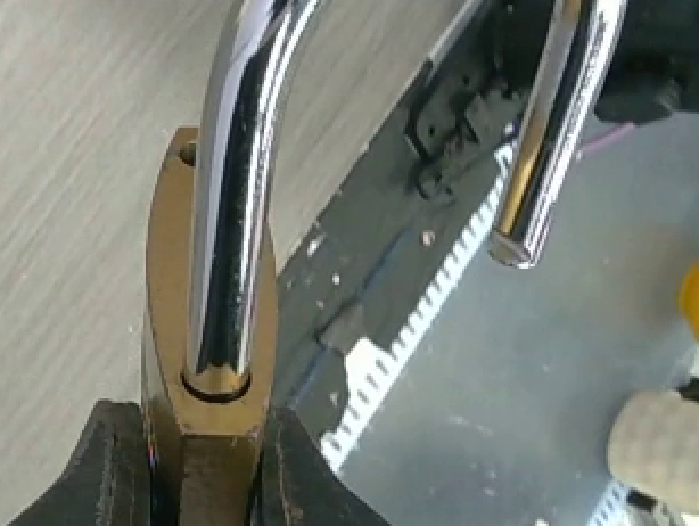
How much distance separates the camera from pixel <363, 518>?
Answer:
Roughly 9.2 cm.
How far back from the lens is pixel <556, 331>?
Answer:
The depth is 70.0 cm.
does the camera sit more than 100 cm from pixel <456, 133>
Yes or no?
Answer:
no
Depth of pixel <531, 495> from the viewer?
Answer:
Somewhere near 72.7 cm.
